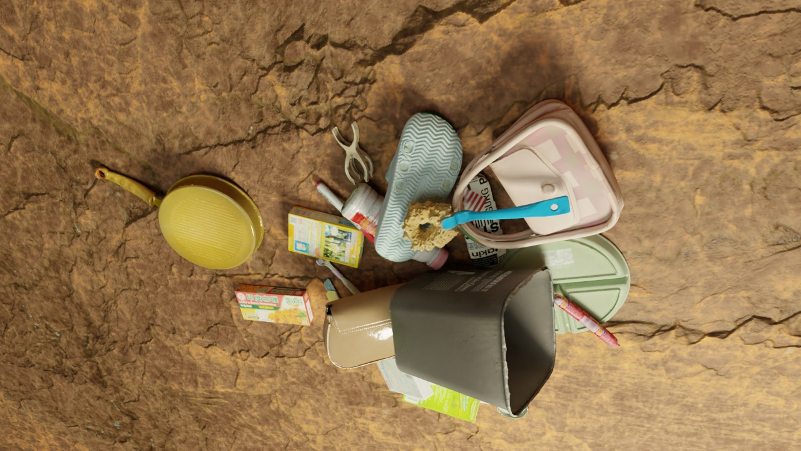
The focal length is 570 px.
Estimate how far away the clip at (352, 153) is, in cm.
93.8
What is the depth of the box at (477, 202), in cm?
94.2
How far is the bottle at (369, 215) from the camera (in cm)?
98.2
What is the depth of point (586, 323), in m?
0.964
